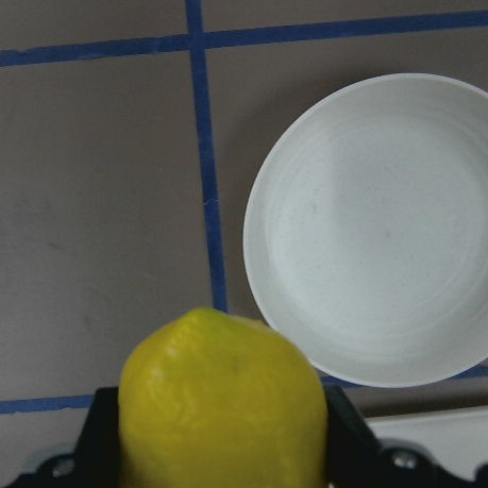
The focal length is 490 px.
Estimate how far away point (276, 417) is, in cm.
12.2
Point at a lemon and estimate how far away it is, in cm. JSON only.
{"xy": [224, 410], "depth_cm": 12.0}
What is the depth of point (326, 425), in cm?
13.9
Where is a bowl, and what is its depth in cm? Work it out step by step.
Location: (381, 233)
Edges: (381, 77), (381, 386)
Span in the image = 386 - 77 = 309 px
Real span ~ 19.8 cm
Depth = focal length * real span / span in the image = 490 * 19.8 / 309 = 31.4 cm
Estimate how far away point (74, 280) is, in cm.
34.2
